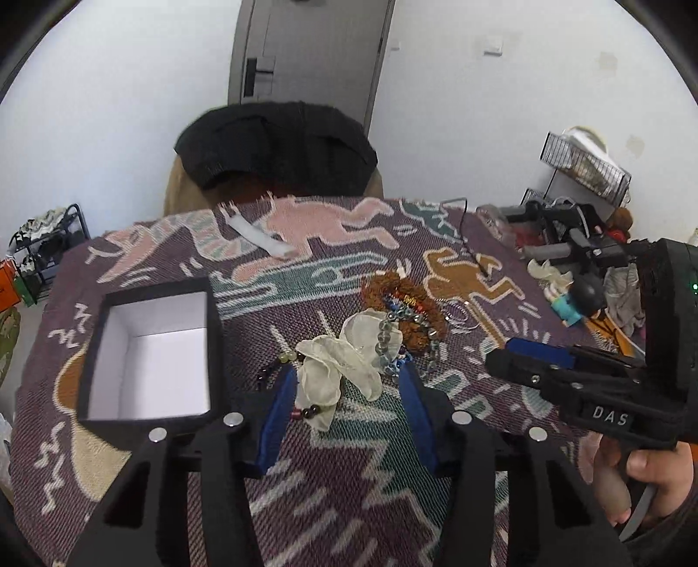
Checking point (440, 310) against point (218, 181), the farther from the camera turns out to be point (218, 181).
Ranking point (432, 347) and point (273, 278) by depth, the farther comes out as point (273, 278).
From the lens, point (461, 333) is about 27.5cm away.
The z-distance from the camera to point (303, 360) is 22.1cm.
